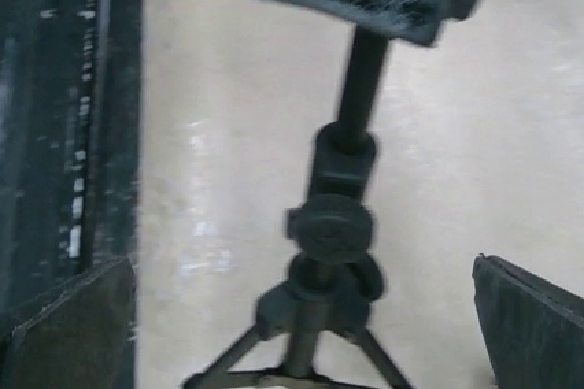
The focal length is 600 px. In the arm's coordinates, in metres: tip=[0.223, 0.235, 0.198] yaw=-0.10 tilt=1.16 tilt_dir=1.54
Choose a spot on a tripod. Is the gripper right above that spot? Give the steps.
Tripod: at (328, 292)
Going straight down, the gripper lands at: (322, 294)
Error right in the image ≈ 0.002 m
Error up in the image ≈ 0.001 m
Image right, in the arm's axes = (cos(yaw), sin(yaw)) = (cos(-0.10), sin(-0.10)) = (0.995, -0.100)
Image up, in the arm's axes = (-sin(yaw), cos(yaw)) = (0.100, 0.995)
Move = error right × image right + error up × image up = 0.002 × (0.995, -0.100) + 0.001 × (0.100, 0.995) = (0.002, 0.001) m
Target = tip + move = (0.223, 0.235) + (0.002, 0.001) = (0.225, 0.236) m
Distance to move = √(0.002² + 0.001²) = 0.002 m
Lined up (within 0.02 m)? 0.002 < 0.02, so yes
